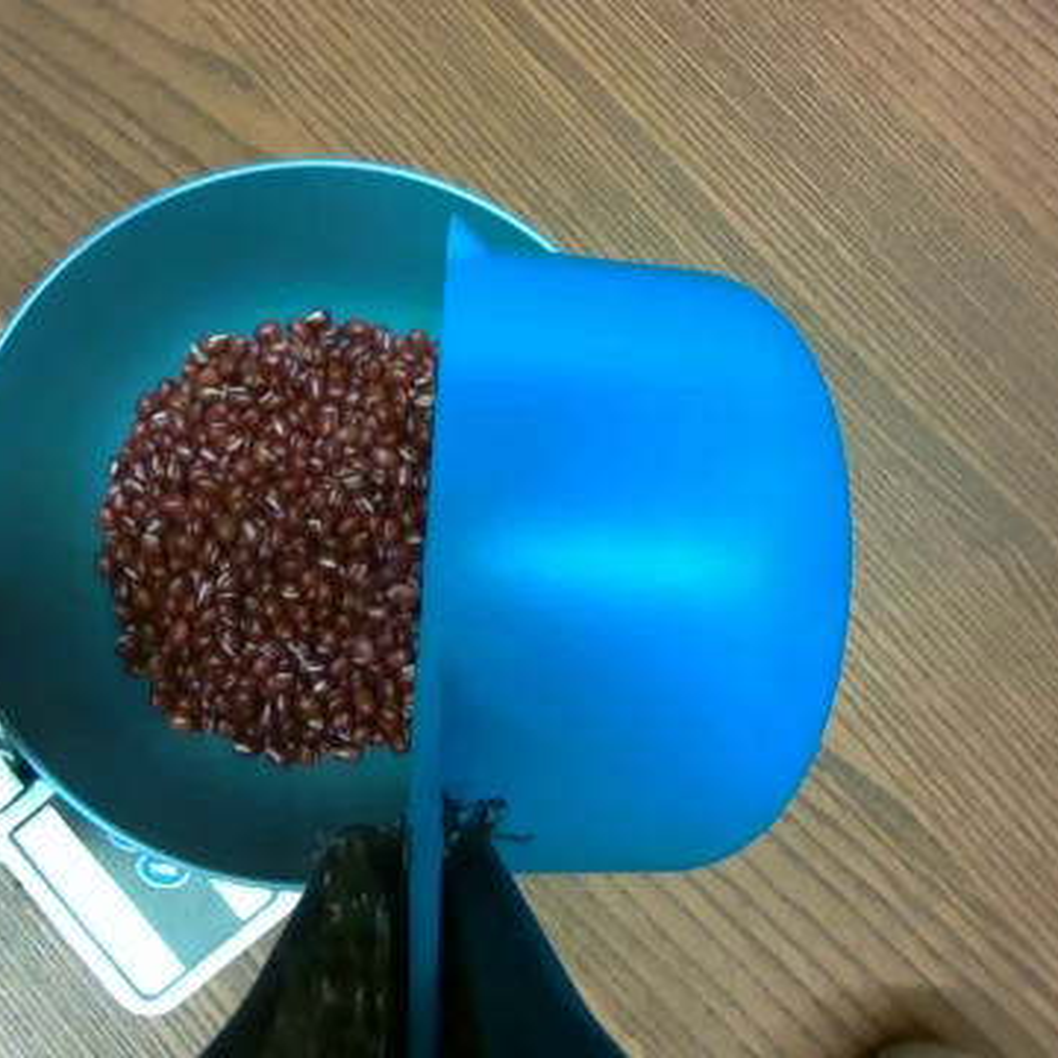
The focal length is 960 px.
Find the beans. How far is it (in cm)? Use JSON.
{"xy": [274, 545], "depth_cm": 26.0}
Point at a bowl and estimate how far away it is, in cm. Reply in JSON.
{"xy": [45, 398], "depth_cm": 23.6}
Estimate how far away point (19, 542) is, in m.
0.234
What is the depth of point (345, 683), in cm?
26.1
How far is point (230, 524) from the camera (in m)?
0.259
